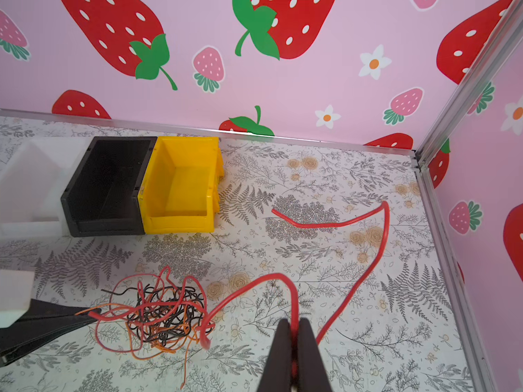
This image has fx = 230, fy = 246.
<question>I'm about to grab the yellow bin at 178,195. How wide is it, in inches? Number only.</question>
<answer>5.1</answer>
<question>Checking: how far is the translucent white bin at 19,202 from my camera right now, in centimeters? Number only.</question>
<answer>42.0</answer>
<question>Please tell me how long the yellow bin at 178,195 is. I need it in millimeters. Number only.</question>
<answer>184</answer>
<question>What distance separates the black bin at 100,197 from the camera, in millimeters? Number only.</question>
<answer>455</answer>
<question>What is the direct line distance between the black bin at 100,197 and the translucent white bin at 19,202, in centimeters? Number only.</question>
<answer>12.2</answer>
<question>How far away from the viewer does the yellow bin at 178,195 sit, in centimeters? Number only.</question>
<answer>48.7</answer>
